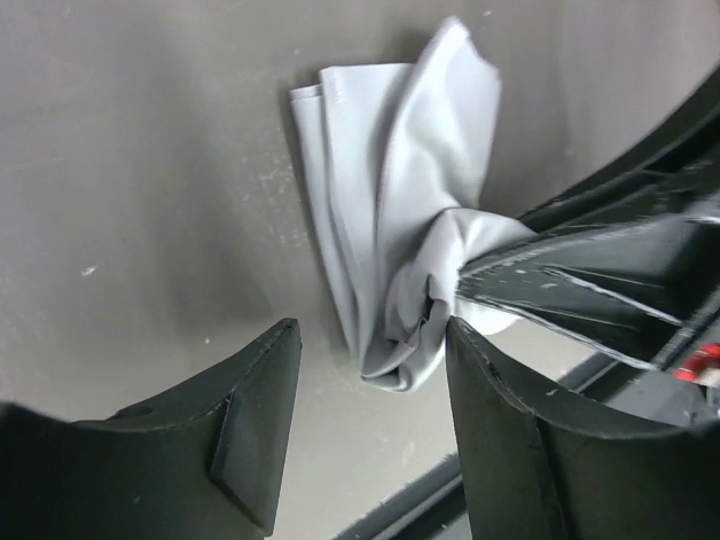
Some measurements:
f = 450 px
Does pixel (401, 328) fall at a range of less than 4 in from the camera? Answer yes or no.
no
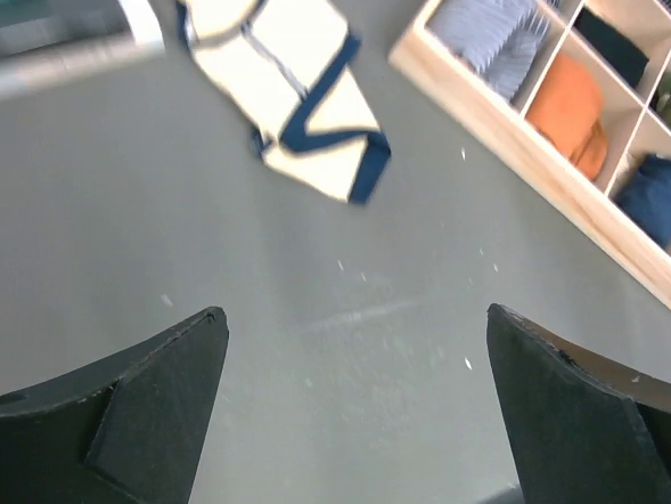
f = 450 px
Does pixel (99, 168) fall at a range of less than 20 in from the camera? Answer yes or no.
yes
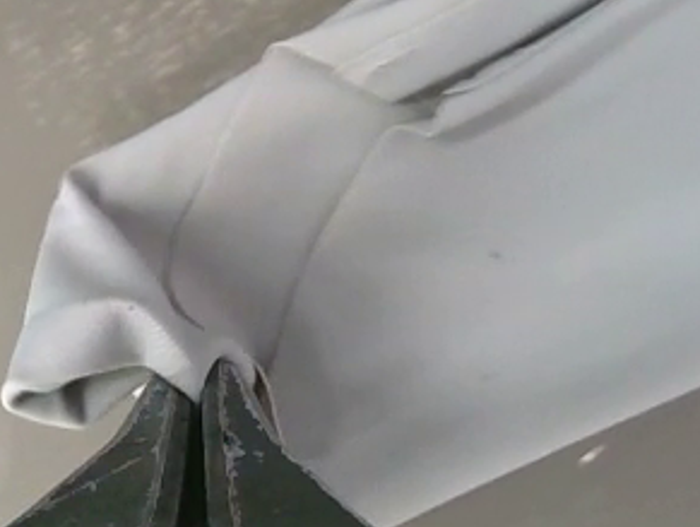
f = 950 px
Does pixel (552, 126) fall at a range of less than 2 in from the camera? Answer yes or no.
no
